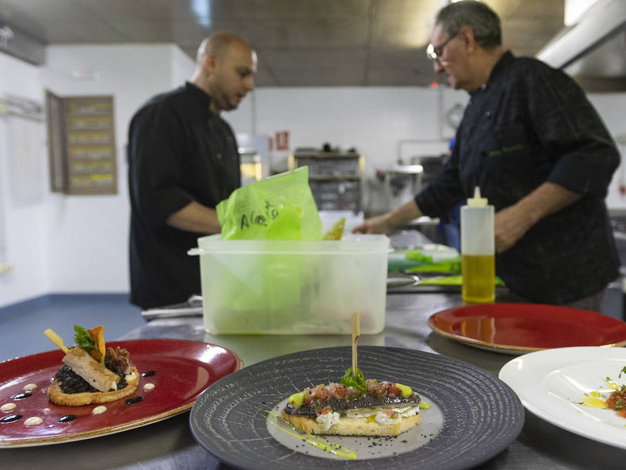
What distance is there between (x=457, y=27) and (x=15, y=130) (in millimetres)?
5262

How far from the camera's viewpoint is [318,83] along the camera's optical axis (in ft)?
23.4

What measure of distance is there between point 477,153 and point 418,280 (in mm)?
529

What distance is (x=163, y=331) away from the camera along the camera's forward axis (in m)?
1.12

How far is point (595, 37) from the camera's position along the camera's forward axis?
7.60 feet

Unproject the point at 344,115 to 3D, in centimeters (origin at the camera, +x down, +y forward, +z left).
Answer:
(-167, 730, -47)

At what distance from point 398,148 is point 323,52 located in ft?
6.58

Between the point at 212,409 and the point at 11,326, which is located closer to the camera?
the point at 212,409

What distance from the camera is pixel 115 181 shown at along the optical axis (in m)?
5.97

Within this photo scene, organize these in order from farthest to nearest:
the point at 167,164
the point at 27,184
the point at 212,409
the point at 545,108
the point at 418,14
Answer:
the point at 27,184, the point at 418,14, the point at 167,164, the point at 545,108, the point at 212,409

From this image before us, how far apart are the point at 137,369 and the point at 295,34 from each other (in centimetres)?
490

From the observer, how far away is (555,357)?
68 cm

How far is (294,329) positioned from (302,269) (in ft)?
0.43

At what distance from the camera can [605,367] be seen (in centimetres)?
66

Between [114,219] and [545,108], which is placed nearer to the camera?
[545,108]

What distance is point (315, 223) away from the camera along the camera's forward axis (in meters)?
1.04

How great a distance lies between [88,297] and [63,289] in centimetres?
30

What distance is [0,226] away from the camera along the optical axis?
543 cm

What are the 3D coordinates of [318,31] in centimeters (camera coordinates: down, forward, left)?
(-196, 505, -7)

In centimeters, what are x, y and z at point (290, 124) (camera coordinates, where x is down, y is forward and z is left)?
(-154, 737, 29)

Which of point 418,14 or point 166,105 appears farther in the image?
point 418,14

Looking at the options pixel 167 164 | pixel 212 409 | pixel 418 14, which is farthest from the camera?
pixel 418 14

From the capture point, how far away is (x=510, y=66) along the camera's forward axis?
1.64m
